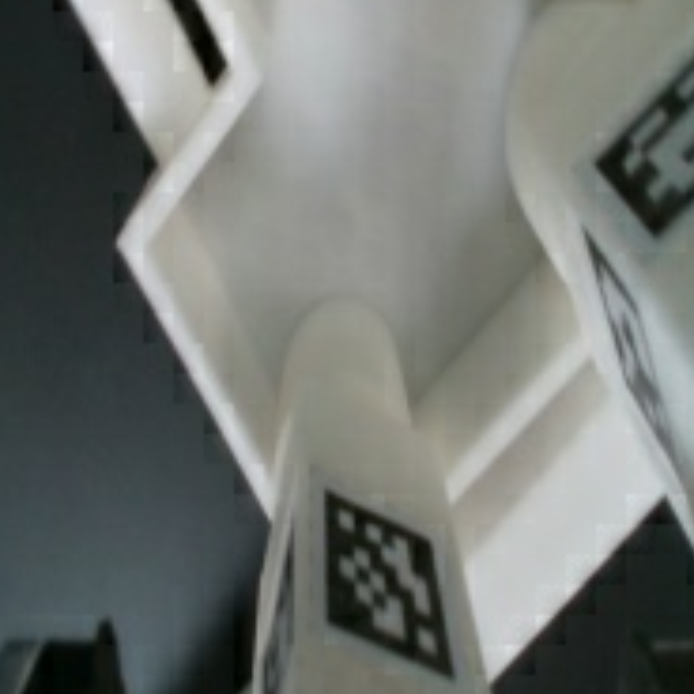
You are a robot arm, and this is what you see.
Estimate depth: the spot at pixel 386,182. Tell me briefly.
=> 145 mm, roughly.
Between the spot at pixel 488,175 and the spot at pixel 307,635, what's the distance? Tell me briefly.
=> About 88 mm apart.
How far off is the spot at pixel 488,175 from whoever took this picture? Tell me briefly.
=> Its depth is about 146 mm.
